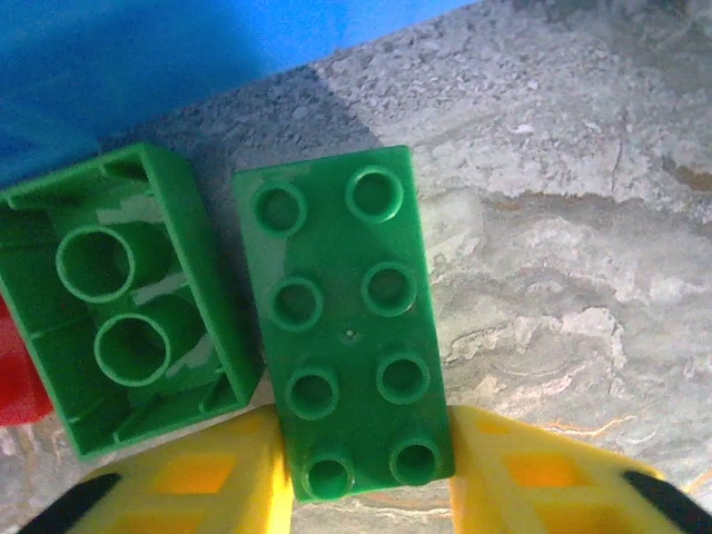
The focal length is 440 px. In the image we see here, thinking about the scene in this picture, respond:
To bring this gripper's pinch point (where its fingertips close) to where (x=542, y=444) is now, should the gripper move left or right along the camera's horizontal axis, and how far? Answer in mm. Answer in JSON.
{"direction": "right", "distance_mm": 28}

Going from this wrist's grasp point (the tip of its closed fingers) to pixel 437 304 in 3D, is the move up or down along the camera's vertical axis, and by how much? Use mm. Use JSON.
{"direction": "up", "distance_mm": 27}

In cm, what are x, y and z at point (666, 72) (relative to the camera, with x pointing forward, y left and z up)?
(9.4, -6.7, 4.2)

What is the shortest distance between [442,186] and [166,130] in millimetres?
60

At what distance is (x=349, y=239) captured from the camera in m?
0.076

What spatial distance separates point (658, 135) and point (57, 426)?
15.1 centimetres

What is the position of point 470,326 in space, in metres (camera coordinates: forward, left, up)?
(0.100, -0.025, -0.013)

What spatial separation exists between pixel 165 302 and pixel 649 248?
105 millimetres

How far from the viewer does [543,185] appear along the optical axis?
0.316 feet

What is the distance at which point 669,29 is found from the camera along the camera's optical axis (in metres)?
0.093

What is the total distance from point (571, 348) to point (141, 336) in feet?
0.309

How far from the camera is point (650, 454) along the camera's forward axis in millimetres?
106

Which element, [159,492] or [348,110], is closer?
[159,492]

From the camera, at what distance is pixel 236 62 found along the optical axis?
8.6 centimetres

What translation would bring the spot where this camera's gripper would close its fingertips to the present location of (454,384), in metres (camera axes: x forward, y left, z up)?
(0.009, -0.020, 0.008)

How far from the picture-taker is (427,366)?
0.080 meters

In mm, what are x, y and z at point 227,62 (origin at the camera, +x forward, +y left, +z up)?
(85, 26, 40)

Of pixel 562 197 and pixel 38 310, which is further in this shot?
pixel 562 197

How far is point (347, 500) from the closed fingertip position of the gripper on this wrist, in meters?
0.025

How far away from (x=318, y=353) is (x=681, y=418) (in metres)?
0.092

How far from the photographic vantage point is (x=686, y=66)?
0.308 ft

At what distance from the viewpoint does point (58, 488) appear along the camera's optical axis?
102mm

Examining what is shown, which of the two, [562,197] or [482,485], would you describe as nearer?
[482,485]

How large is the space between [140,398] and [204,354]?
0.016 meters

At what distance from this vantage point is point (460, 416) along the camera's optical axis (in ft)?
0.268
